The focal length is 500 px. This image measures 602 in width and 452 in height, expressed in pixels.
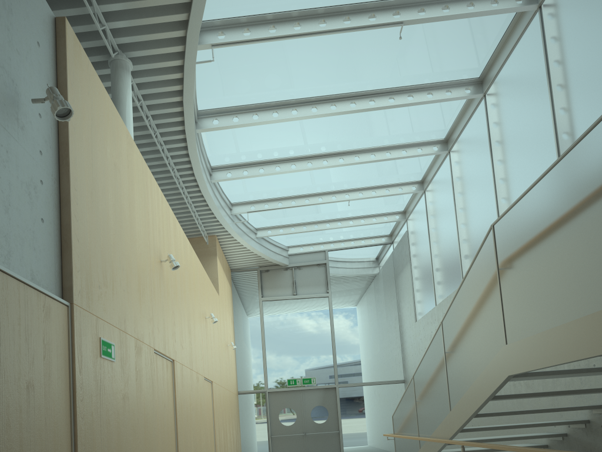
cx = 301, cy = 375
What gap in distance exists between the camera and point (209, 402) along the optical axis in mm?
8971

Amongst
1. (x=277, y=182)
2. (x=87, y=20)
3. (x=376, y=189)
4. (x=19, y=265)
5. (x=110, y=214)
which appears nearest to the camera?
(x=19, y=265)

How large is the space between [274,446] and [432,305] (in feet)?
19.0

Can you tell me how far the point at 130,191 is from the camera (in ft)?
15.8

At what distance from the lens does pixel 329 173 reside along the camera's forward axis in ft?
33.3

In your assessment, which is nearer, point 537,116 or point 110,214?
point 110,214

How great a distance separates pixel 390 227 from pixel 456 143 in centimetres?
485

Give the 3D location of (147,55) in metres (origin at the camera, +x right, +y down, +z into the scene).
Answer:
(-1.74, -3.62, 5.66)

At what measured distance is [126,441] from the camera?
4.21 metres

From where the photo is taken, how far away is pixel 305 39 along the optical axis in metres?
6.31

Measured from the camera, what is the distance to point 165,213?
248 inches

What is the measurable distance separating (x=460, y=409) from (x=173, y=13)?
494 cm

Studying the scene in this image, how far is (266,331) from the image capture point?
46.6 feet

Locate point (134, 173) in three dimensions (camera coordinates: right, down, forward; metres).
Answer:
(-1.67, -2.02, 5.02)

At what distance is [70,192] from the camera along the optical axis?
11.1 ft

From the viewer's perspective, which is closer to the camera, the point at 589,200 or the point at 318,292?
the point at 589,200

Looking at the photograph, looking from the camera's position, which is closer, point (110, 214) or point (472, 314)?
point (110, 214)

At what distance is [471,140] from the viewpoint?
27.4ft

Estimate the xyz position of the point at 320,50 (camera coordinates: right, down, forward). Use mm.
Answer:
(259, -4259, 6558)

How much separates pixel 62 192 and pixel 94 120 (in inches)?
37.8

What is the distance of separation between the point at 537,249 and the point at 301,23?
4455 millimetres

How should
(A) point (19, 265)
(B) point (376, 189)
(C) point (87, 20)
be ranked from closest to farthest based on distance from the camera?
1. (A) point (19, 265)
2. (C) point (87, 20)
3. (B) point (376, 189)

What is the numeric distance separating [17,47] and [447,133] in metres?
7.99
